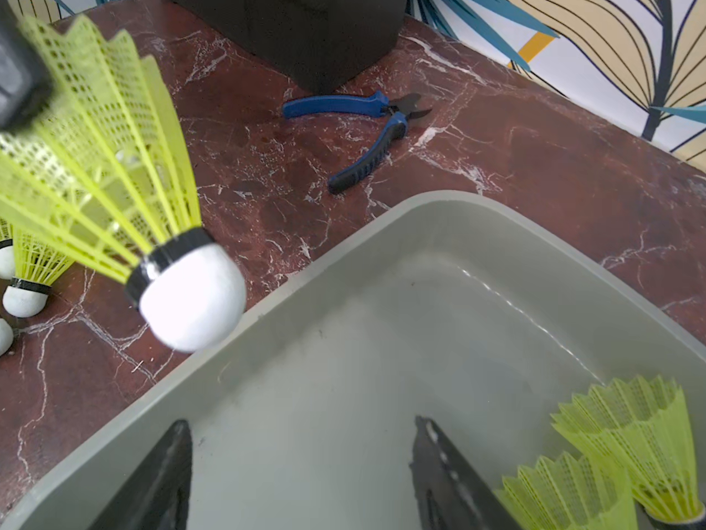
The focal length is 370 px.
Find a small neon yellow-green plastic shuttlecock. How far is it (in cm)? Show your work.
Location: (90, 179)
Edge pixels: (64, 252), (171, 101)
Apparent span = √((171 − 64)² + (252 − 101)²) = 185 px
Actual span ≈ 4.9 cm
Distance = focal length × actual span ÷ apparent span = 370 × 4.9 ÷ 185 = 9.8 cm
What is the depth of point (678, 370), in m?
0.210
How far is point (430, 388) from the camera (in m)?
0.248
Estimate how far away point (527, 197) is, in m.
0.340
